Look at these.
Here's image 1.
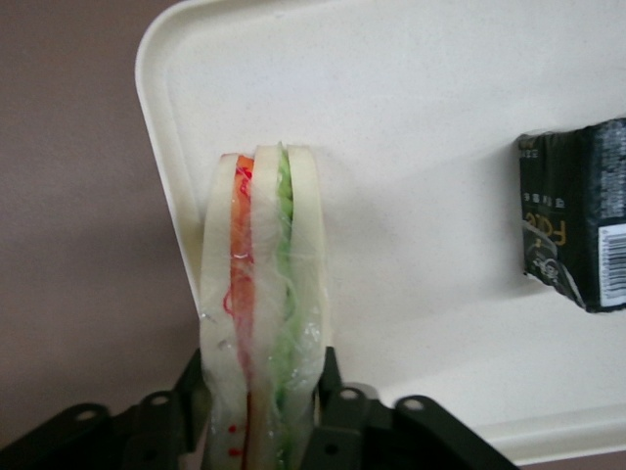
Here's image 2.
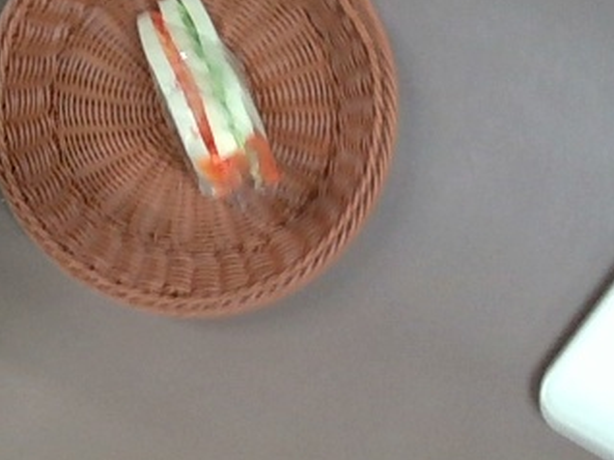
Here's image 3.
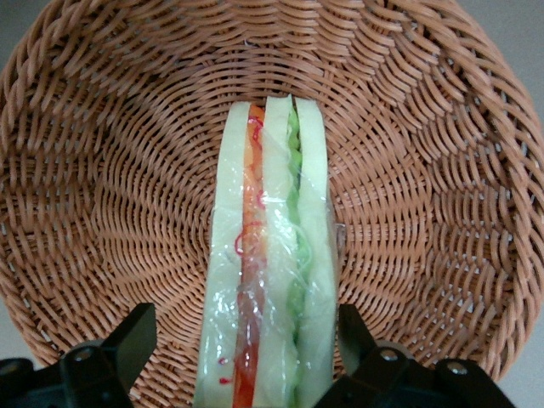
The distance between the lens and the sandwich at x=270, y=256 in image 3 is 12.4cm.
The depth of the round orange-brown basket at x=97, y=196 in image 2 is 57.8cm.
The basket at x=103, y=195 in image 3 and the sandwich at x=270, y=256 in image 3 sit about 14.7cm from each other.
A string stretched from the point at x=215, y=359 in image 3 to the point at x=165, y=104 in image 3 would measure 14.8cm.
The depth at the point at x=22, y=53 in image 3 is 15.7cm.
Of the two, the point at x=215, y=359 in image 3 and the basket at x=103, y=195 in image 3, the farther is the basket at x=103, y=195 in image 3.
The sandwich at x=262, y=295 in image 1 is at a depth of 12.6cm.
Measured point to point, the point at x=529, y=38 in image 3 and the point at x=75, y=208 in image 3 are 28.9cm apart.
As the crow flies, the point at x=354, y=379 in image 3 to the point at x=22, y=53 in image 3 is 19.9cm.
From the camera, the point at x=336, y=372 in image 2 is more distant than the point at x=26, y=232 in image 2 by 8.9cm.
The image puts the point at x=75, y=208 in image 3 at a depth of 21.4cm.
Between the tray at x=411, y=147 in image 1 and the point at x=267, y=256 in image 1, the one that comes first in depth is the point at x=267, y=256 in image 1.
